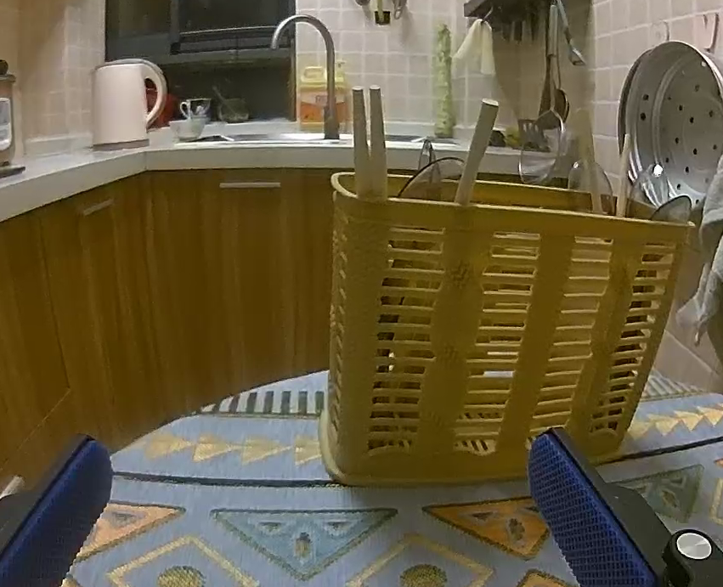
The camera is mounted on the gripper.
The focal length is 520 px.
1. Find the real distance, not the image one, between the spot at (447, 136) and the spot at (656, 390). Roughly is fine. Reply in plain English.
The spot at (447, 136) and the spot at (656, 390) are 55 inches apart.
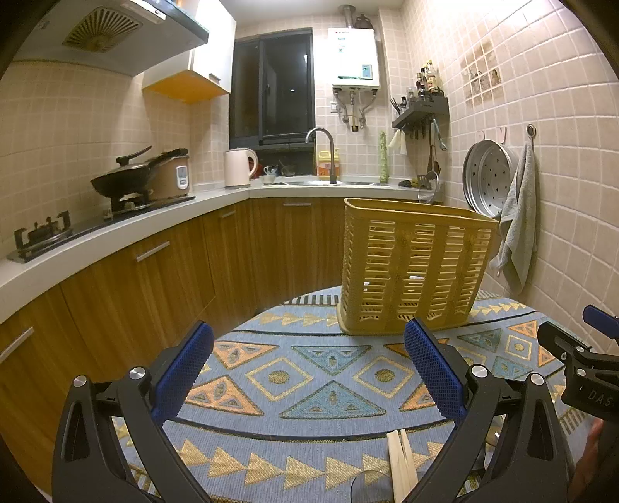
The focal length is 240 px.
2. Find the real distance, not the image one, between the spot at (266, 173) and the spot at (253, 399). Roughly is fine. Reply in plain English.
The spot at (266, 173) and the spot at (253, 399) are 68 inches apart.
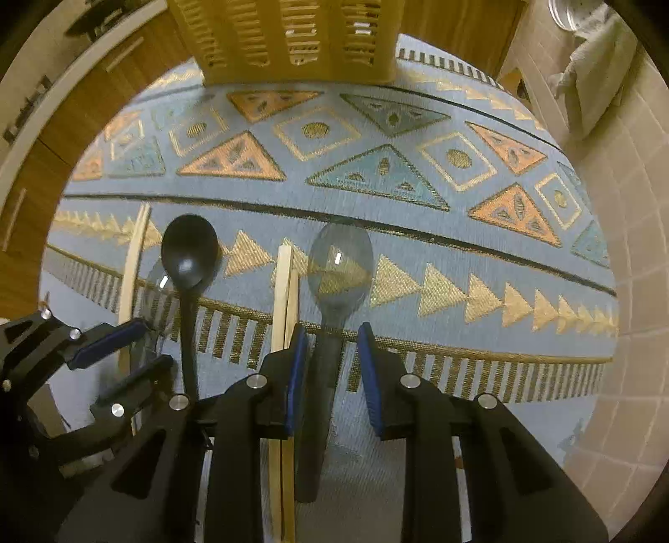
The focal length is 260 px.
3. Find the real distance, not the image one, between the spot at (445, 201) and the spot at (180, 300). Roughly is fine. Reply in plain English.
The spot at (445, 201) and the spot at (180, 300) are 7 inches apart.
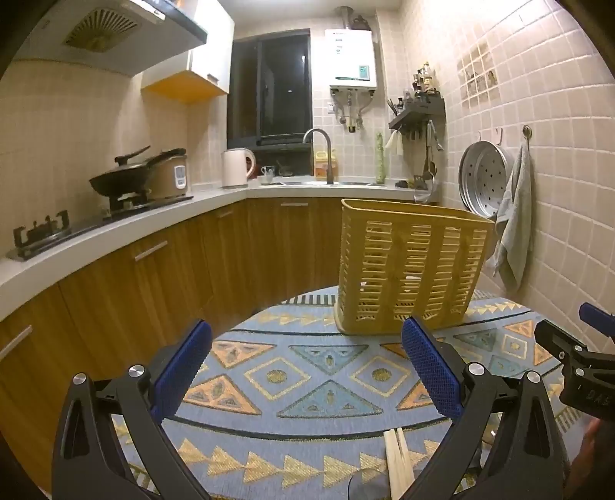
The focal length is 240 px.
4. Find the real distance, not the image one, between the spot at (294, 220) and the spot at (291, 183). Roughly is fine. Reply in plain English.
The spot at (294, 220) and the spot at (291, 183) are 18 inches apart.
